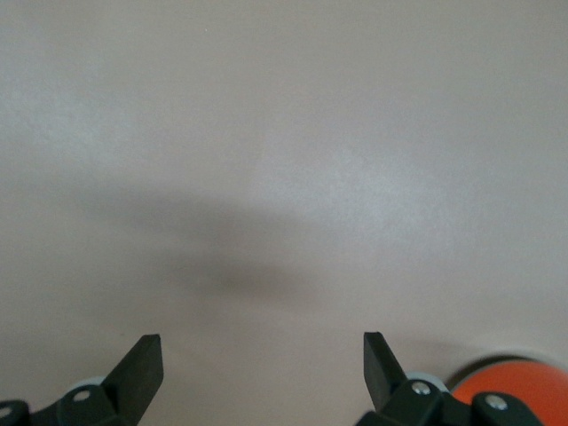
### distance the surface at (269, 115) and the surface at (167, 410)
Measure in centimetres.
34.0

### Looking at this photo, what's the depth of the surface at (388, 117) (centimetres)?
35.7

### What depth would a depth sensor at the camera report for the surface at (474, 317) (centimetres)?
36.0

### If I'm looking through this camera, how far away is the surface at (269, 115) (centimetres)?
36.2

### How far is the surface at (167, 410) from me, looking through this camera (centimetres)?
37.5

### At what distance from the camera does the surface at (31, 400) appear (centimetres)?
37.9

### For this image, determine the depth of the surface at (534, 181). Measure in centimetres.
35.3

